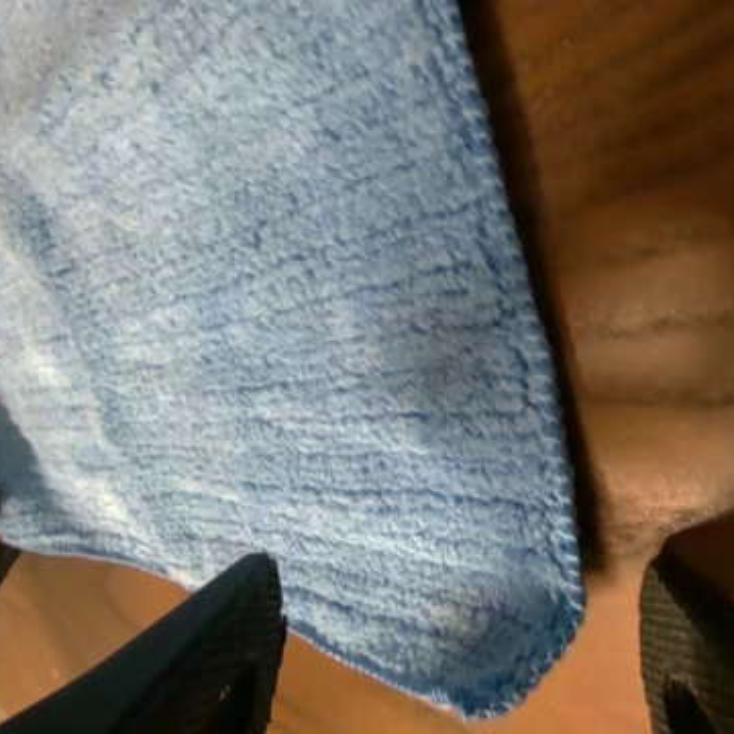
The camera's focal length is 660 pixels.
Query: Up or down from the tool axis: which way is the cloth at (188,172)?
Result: Up.
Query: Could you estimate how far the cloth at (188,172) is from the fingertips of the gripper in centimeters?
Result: 8.8 centimetres.
